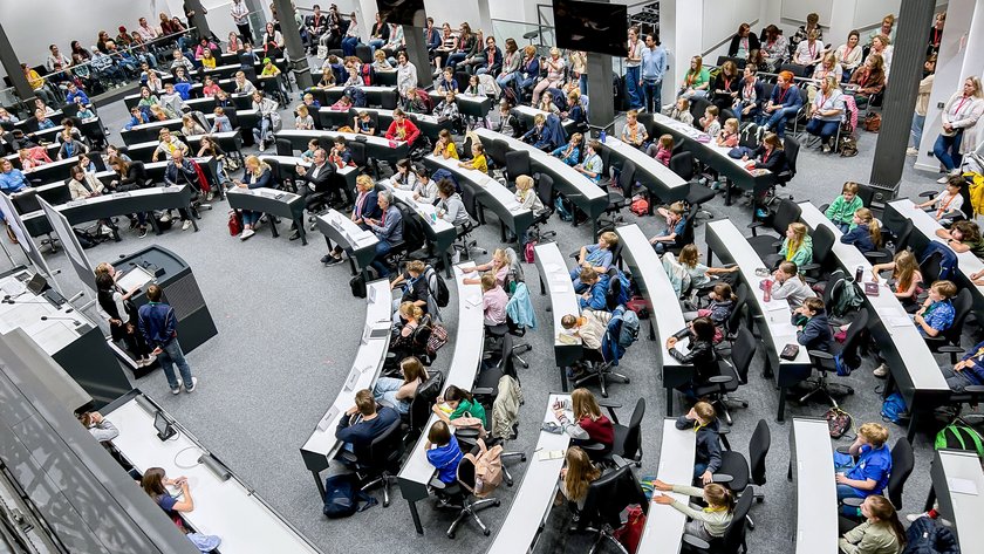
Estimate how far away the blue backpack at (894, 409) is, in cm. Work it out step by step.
Edges: (894, 392), (894, 423)
True size ≈ 29.6 cm
Size in the image = 423 − 392 = 31 px
Focal length ≈ 730 px
Depth = focal length × true size / size in the image = 730 × 29.6 / 31 = 697.0 cm
